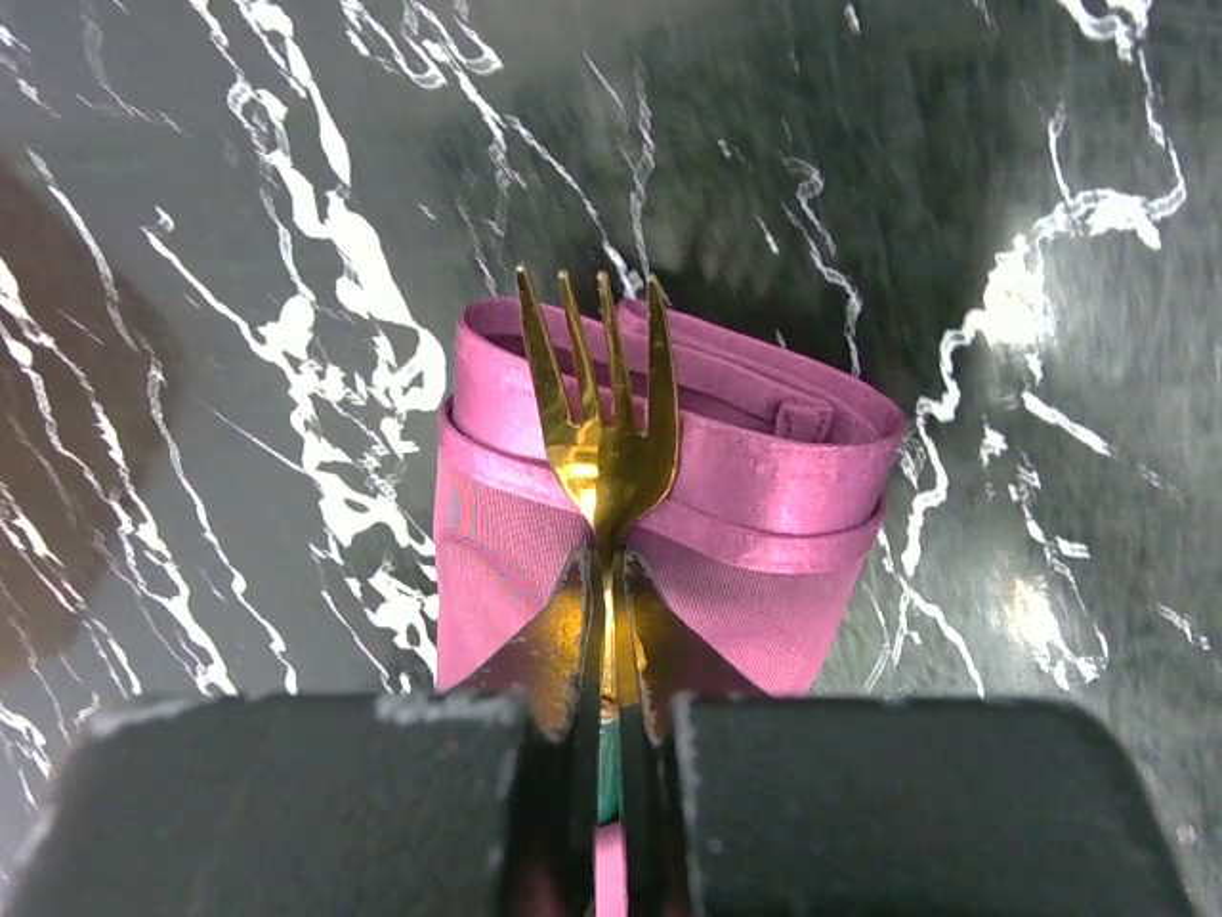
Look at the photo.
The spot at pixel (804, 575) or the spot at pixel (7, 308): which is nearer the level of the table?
The spot at pixel (7, 308).
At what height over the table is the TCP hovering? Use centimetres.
Approx. 2.8 cm.
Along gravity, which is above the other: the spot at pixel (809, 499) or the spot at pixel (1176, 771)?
The spot at pixel (809, 499).
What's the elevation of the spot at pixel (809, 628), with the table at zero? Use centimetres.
Approx. 2.2 cm.
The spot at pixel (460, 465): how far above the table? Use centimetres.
Approx. 2.8 cm.
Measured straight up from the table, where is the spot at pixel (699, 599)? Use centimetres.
Approx. 3.1 cm.
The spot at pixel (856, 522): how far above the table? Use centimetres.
Approx. 1.9 cm.
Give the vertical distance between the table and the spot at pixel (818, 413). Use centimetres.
Approx. 1.6 cm.
